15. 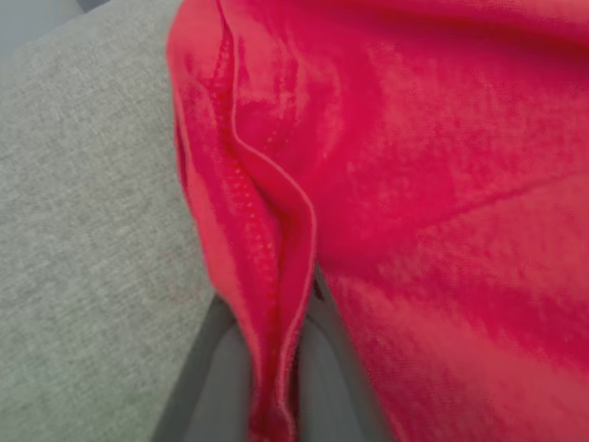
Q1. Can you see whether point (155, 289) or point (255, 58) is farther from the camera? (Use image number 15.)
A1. point (255, 58)

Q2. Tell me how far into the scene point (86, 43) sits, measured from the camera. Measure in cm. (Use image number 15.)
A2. 12.0

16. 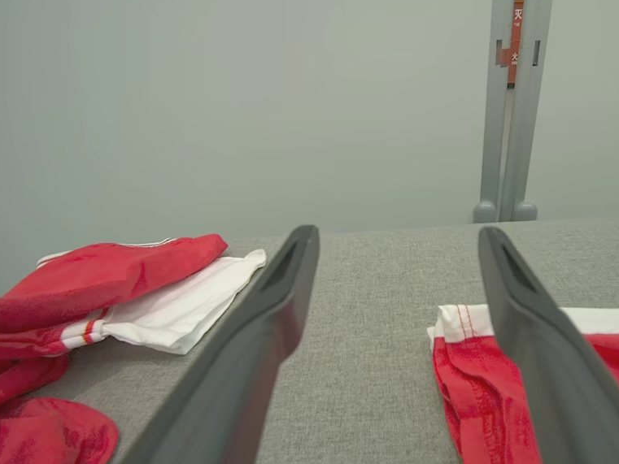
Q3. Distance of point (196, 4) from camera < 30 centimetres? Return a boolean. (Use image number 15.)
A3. True

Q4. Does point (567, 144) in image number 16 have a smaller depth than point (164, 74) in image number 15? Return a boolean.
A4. False

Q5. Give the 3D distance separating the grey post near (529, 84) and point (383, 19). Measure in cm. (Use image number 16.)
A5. 23.6

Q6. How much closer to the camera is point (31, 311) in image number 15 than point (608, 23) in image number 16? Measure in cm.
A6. 38.2

